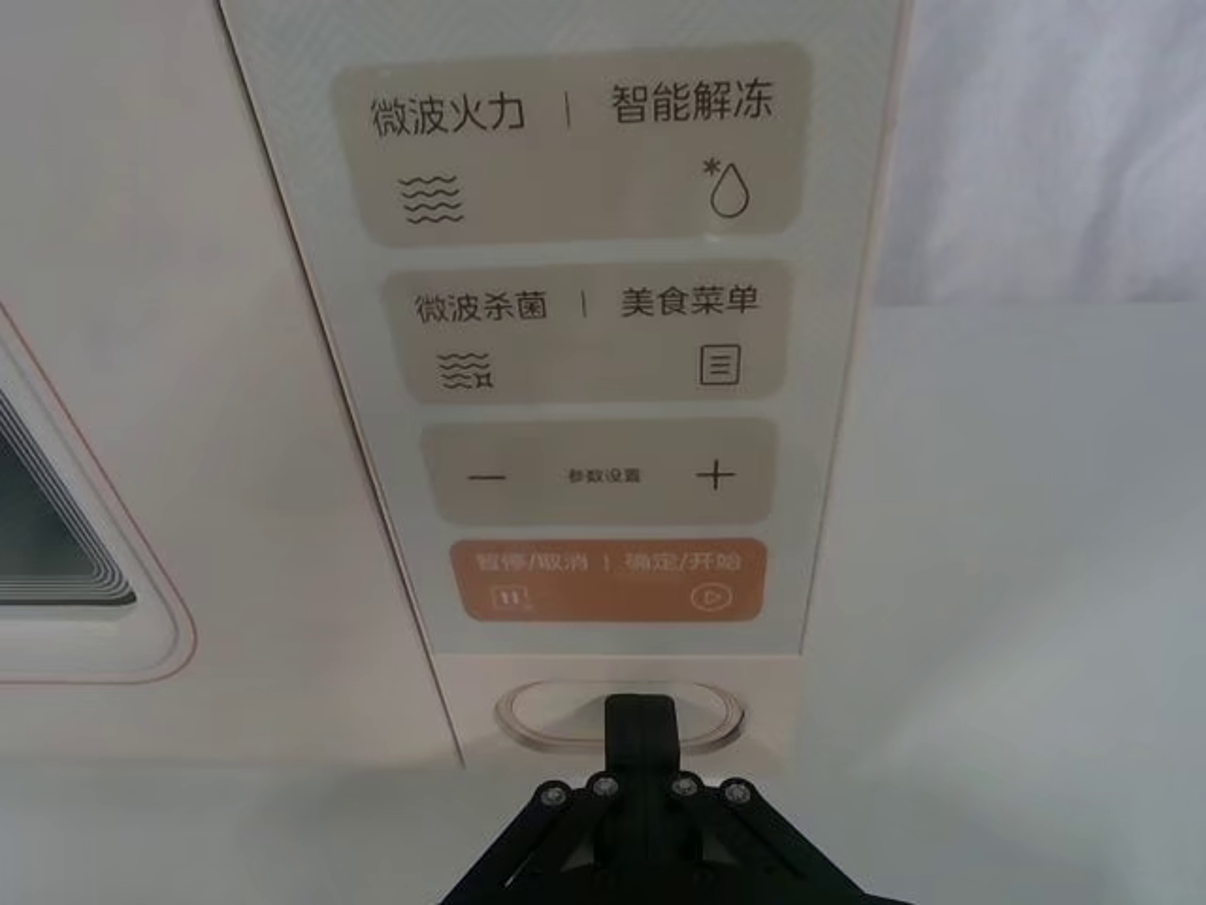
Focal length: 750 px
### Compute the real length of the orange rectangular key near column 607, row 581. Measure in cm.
5.8 cm

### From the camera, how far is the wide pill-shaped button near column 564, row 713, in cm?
16.9 cm

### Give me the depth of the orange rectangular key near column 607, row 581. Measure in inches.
5.5 in

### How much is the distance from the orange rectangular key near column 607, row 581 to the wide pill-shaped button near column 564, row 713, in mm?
46 mm

